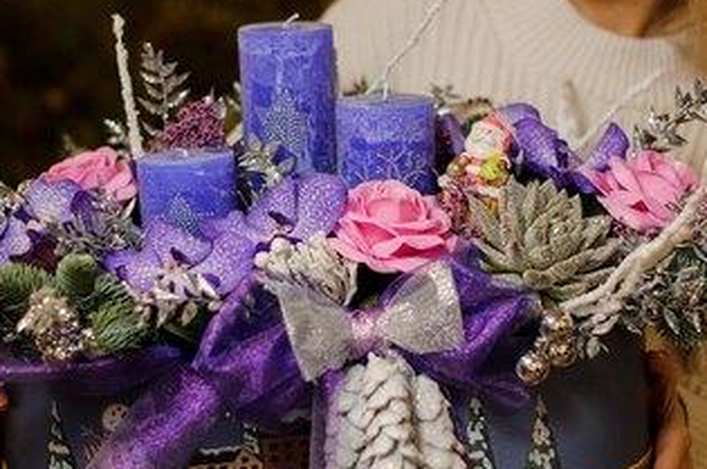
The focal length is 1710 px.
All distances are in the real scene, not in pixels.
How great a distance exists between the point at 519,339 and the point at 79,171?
1.29 ft

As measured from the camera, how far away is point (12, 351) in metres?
1.30

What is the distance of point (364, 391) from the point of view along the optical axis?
126cm

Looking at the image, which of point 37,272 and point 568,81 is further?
point 568,81

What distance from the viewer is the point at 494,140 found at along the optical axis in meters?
1.40

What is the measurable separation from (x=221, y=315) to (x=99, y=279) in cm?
10

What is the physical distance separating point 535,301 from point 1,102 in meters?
1.50

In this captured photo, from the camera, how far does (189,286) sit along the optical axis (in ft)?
4.10

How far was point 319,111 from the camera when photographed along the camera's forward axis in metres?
1.44

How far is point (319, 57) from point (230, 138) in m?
0.15

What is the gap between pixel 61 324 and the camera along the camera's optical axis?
4.04 ft

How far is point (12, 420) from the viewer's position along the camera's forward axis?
1.37 meters

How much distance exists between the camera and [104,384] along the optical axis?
1294 millimetres

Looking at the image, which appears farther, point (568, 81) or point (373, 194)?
point (568, 81)

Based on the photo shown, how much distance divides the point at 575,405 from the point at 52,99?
1530 mm

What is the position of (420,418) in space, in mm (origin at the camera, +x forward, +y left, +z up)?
(1286, -51, -138)

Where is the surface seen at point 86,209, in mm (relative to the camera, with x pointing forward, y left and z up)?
(1324, 206, 19)

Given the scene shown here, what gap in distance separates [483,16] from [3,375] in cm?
80

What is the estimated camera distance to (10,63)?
267 cm

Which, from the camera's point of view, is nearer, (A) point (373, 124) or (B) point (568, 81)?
(A) point (373, 124)

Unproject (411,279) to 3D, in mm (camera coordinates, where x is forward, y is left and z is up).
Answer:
(1274, -44, -33)
